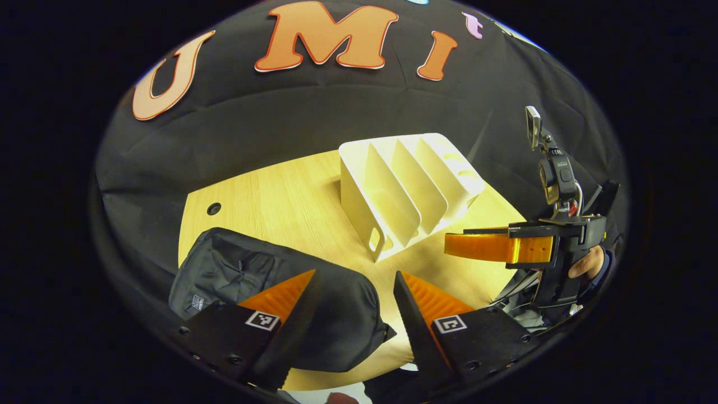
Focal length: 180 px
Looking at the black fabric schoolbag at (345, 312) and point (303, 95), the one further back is point (303, 95).
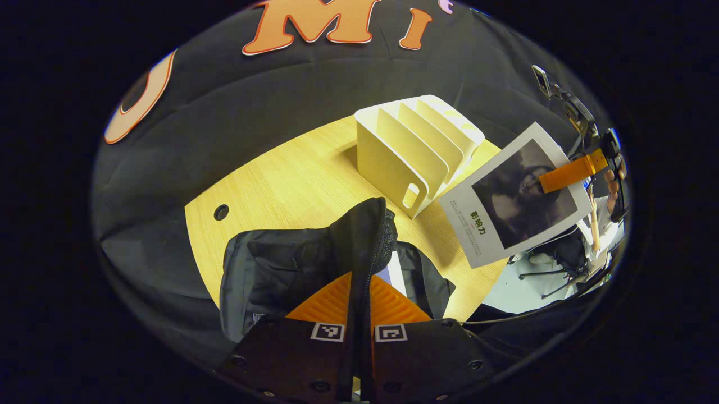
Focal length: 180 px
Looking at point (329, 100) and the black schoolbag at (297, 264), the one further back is point (329, 100).
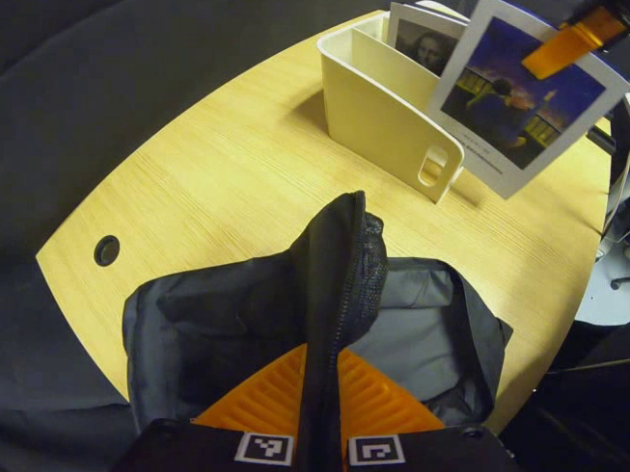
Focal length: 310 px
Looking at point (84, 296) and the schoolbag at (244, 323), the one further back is point (84, 296).
